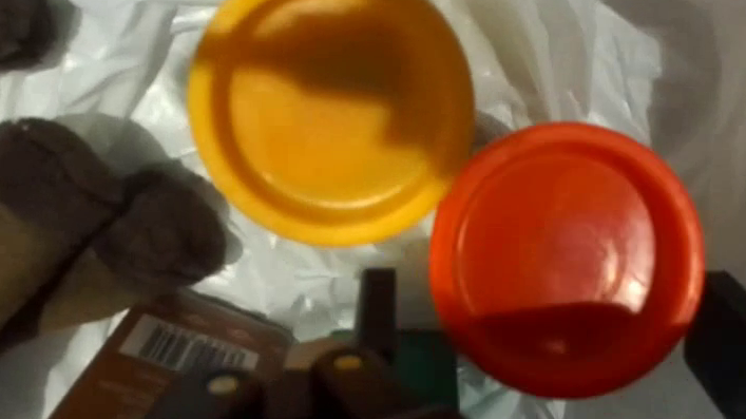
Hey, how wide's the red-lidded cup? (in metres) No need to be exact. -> 0.05
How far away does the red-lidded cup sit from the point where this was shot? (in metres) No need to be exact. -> 0.15
